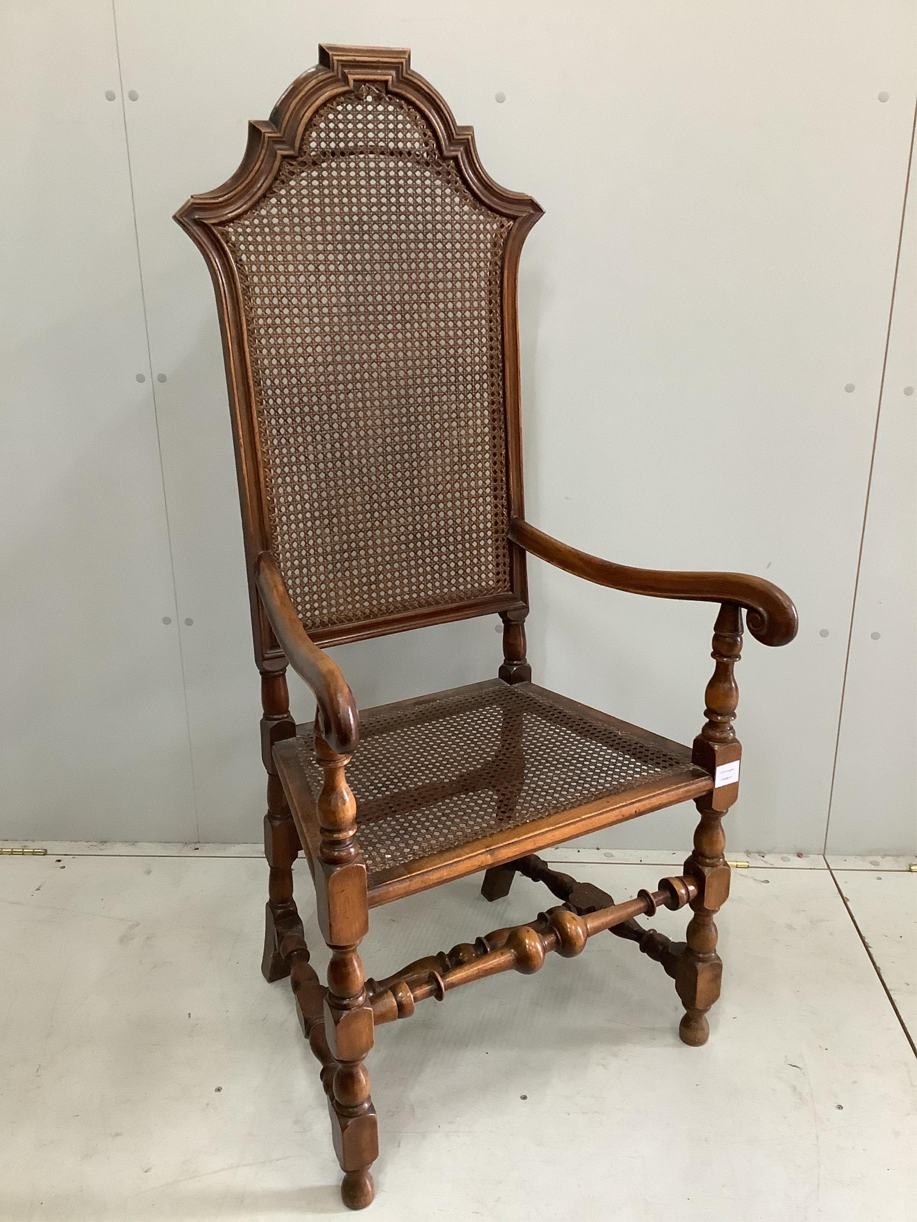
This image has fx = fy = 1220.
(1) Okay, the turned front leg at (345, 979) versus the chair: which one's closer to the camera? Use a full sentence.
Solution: Out of the turned front leg at (345, 979) and the chair, closest to the camera is the turned front leg.
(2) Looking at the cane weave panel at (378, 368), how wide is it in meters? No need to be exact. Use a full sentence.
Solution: The width of the cane weave panel at (378, 368) is 0.3 metres.
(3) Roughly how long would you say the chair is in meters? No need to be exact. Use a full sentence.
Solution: The overall length of the chair works out to 1.4 metres.
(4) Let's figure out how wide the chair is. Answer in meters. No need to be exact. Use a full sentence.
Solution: For the chair, the width is 0.7 metres.
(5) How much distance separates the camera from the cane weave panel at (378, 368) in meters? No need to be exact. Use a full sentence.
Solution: The depth of the cane weave panel at (378, 368) is 1.6 metres.
